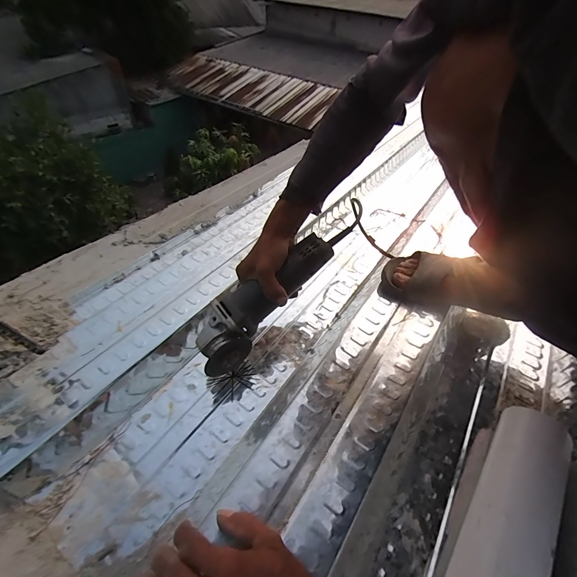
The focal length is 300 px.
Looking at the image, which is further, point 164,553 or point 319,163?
point 319,163

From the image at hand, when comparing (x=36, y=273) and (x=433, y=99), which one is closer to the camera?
(x=433, y=99)

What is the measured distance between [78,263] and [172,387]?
1.197 feet

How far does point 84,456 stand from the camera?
0.39 meters

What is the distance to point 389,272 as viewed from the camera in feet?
1.86

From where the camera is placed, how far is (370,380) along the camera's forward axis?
440 millimetres

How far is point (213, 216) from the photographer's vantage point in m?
0.76

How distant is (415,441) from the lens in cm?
42.6

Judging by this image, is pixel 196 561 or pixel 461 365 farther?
pixel 461 365

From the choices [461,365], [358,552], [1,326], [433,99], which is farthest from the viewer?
[461,365]

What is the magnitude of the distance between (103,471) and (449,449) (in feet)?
1.49

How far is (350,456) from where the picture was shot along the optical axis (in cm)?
36.7

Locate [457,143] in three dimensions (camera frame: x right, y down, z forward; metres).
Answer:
(0.148, -0.127, 0.265)

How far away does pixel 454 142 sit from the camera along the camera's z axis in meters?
0.27

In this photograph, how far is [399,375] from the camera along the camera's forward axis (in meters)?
0.44

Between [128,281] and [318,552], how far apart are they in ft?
1.77

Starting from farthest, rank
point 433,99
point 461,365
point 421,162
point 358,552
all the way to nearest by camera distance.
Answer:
point 421,162 → point 461,365 → point 358,552 → point 433,99

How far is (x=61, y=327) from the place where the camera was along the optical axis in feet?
1.63

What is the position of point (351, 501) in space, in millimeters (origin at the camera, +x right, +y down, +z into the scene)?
(70, 235, 335)

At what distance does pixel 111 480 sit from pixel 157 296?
0.27 m

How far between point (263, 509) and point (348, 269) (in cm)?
46.1

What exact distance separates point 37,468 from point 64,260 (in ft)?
1.37

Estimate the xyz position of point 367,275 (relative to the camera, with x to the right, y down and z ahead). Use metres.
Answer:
(0.169, -0.027, 0.646)
